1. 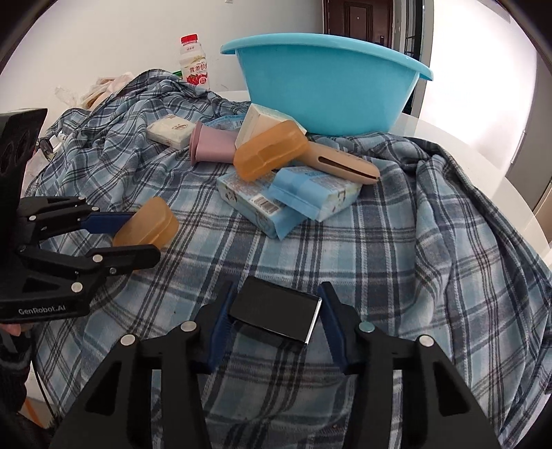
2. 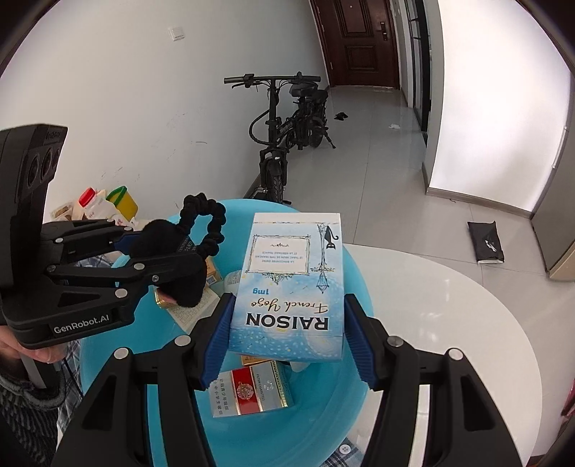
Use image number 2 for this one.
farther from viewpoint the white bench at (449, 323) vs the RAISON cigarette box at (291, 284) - the white bench
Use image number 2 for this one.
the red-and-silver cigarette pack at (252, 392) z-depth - 18.9 cm
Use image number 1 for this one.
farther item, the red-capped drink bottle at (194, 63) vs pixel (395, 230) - the red-capped drink bottle at (194, 63)
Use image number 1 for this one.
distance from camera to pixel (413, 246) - 14.9 cm
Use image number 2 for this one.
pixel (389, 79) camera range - 259.6 cm
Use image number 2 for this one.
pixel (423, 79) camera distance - 131.7 cm
